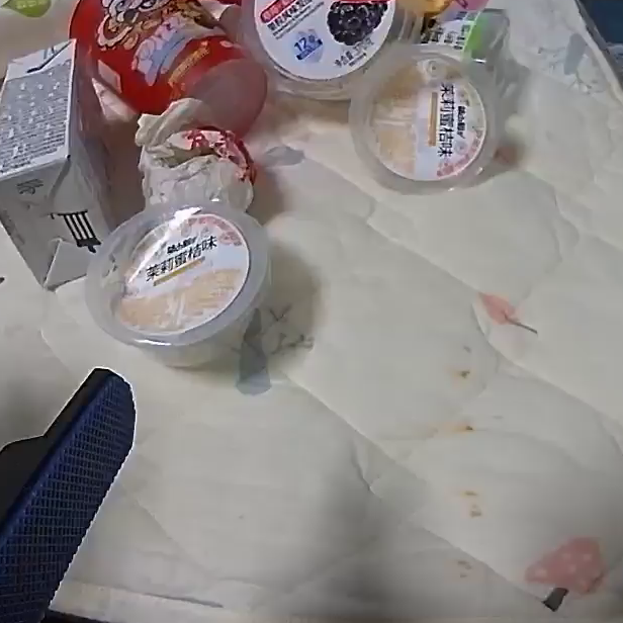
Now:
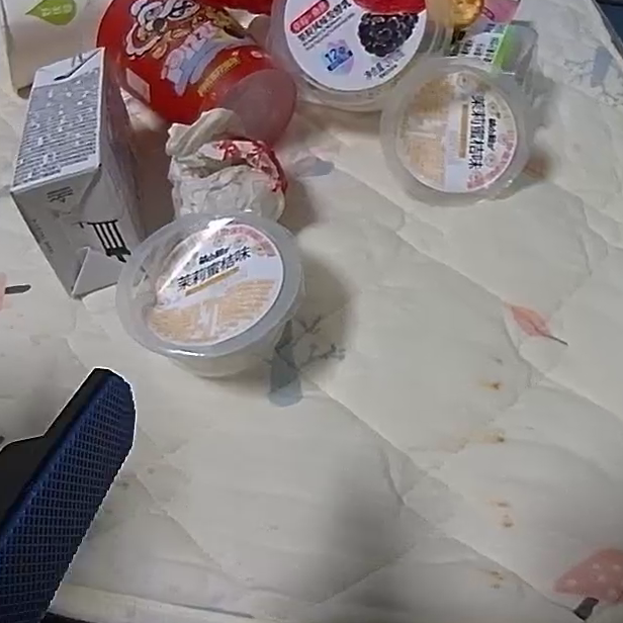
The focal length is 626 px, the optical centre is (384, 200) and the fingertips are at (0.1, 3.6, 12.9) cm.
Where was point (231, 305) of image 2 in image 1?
[198, 294]
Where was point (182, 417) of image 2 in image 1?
[151, 407]
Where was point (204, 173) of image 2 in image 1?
[173, 163]
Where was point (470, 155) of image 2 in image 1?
[440, 143]
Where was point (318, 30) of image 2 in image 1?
[287, 20]
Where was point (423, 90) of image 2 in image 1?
[392, 78]
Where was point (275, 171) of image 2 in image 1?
[243, 160]
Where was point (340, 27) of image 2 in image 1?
[309, 16]
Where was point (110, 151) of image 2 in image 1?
[80, 142]
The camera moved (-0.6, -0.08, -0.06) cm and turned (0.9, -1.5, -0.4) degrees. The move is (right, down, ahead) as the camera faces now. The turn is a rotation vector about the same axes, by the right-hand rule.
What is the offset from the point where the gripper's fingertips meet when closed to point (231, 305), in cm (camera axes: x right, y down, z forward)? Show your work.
Same point in image 1: (198, 294)
Lens distortion: too large to triangulate
Depth by eye ≈ 20.7 cm
Right of the camera ≈ -5.2 cm
Down from the camera ≈ 3.6 cm
From the fingertips = (right, down, depth) - fingertips = (-5.2, 3.6, 20.7) - (0.1, 3.6, 12.9) = (-5.3, 0.0, 7.8) cm
Would the fingertips close on that exact spot? no
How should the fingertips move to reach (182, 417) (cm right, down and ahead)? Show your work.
Same point in image 1: (151, 407)
Lens distortion: too large to triangulate
Depth by eye ≈ 21.3 cm
Right of the camera ≈ -7.5 cm
Down from the camera ≈ 8.0 cm
From the fingertips = (right, down, depth) - fingertips = (-7.5, 8.0, 21.3) - (0.1, 3.6, 12.9) = (-7.6, 4.4, 8.4) cm
Would the fingertips close on that exact spot? no
